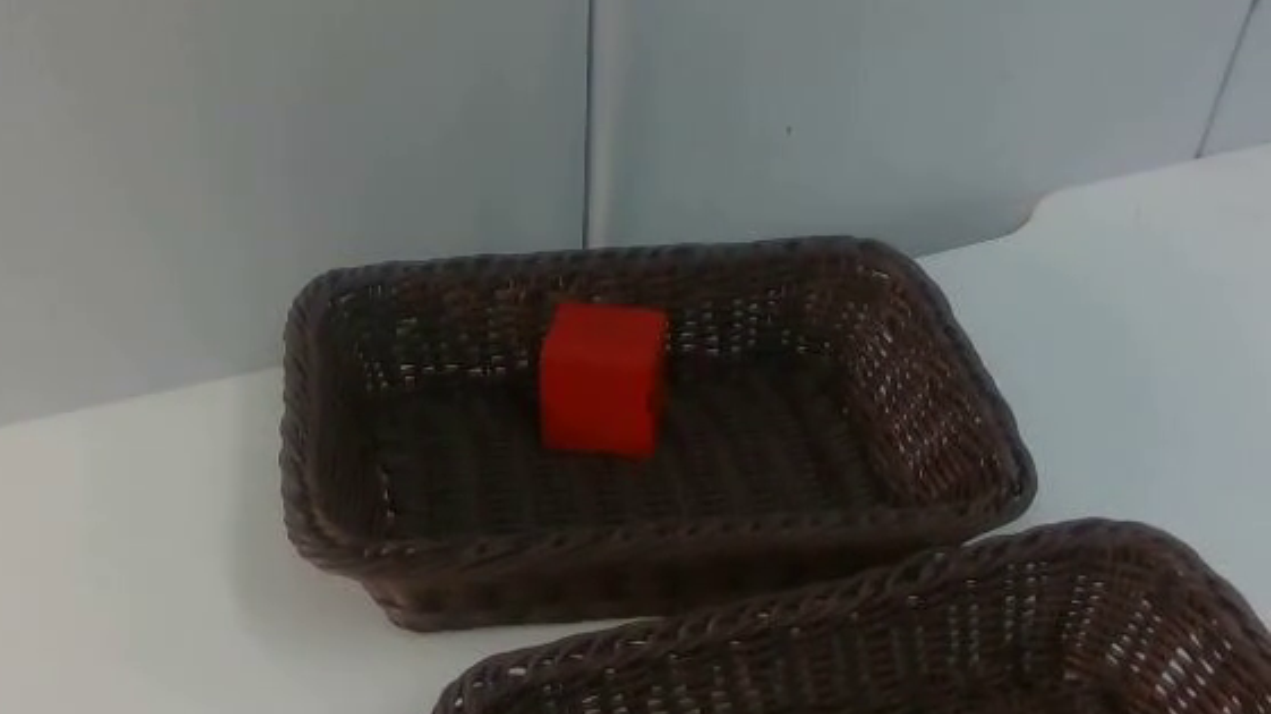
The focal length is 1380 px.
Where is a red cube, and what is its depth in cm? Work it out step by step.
Position in the image: (603, 352)
Opposite edges: (595, 452), (606, 307)
Size in pixels = √((606 - 595)² + (452 - 307)²) = 145 px
Real size ≈ 6.4 cm
Depth = focal length · real size / size in pixels = 1380 · 6.4 / 145 = 60.9 cm
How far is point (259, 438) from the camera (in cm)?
65.4
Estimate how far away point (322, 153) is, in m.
0.619
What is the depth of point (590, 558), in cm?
50.9
